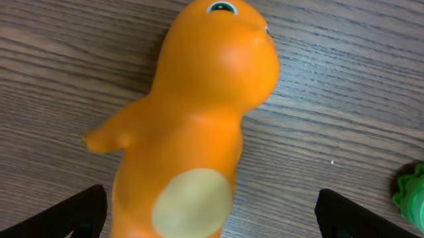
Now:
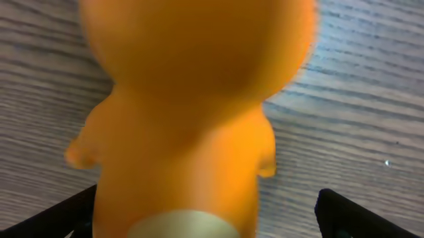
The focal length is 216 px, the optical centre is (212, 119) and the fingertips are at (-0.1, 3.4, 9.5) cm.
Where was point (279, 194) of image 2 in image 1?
[254, 186]
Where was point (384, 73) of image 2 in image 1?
[322, 96]
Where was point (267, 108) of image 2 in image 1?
[243, 120]
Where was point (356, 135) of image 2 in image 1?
[307, 141]
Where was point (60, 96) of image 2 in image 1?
[95, 108]
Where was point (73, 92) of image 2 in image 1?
[104, 106]
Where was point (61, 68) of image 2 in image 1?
[98, 89]
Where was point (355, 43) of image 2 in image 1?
[301, 76]
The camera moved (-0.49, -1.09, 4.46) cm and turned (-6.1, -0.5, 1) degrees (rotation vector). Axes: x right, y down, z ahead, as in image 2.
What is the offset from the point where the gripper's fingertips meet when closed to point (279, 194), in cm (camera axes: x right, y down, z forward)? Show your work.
Same point in image 1: (254, 186)
Lens distortion: small
With the camera's turn undone = (254, 186) rotated by (6.1, 0.5, -1) degrees = (256, 161)
Disparity in y = 161 - 194 = -33 px
Pixels from centre = 161 - 119 = 42 px
Depth = (focal length × move down - pixels from centre × move ahead) / disparity = (216 × (-1.09) - 42 × 4.46) / (-33) = (-235.44 - 187.32) / (-33) = -422.76 / (-33) = 12.8 cm
Right of the camera = (x - centre x) × depth / focal length = (279 - 212) × 12.8 / 216 = 4.0 cm
Down from the camera = (y - centre y) × depth / focal length = (194 - 119) × 12.8 / 216 = 4.4 cm
From the fingertips = (right, down, depth) - fingertips = (4.0, 4.4, 12.8) - (-0.1, 3.4, 9.5) = (4.1, 1.0, 3.3) cm
Would closing now pinch that exact spot? no
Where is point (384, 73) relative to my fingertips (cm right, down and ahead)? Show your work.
Same point in image 1: (322, 96)
Lens distortion: small
With the camera's turn undone = (322, 96) rotated by (6.1, 0.5, -1) degrees = (326, 70)
Disparity in x = 326 - 384 = -58 px
Pixels from centre = 326 - 212 = 114 px
Depth = (focal length × move right - pixels from centre × move ahead) / disparity = (216 × (-0.49) - 114 × 4.46) / (-58) = (-105.84 - 508.44) / (-58) = -614.28 / (-58) = 10.6 cm
Right of the camera ≈ 8.6 cm
Down from the camera ≈ -2.3 cm
From the fingertips = (right, down, depth) - fingertips = (8.6, -2.3, 10.6) - (-0.1, 3.4, 9.5) = (8.7, -5.7, 1.1) cm
Would closing now pinch that exact spot? no
